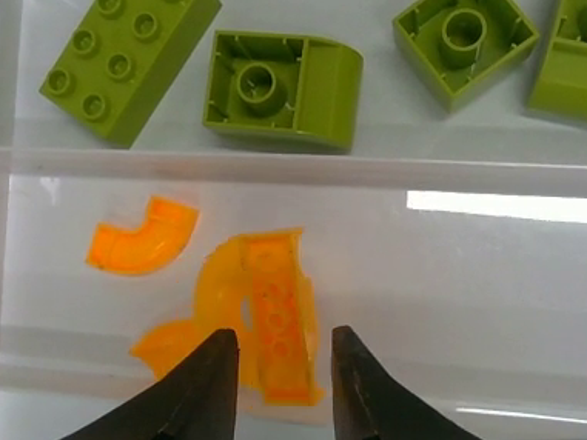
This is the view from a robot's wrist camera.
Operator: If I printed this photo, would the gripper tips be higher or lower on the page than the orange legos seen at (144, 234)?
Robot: lower
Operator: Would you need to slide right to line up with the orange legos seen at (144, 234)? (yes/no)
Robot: no
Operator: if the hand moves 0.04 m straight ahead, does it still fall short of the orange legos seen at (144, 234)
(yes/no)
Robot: yes
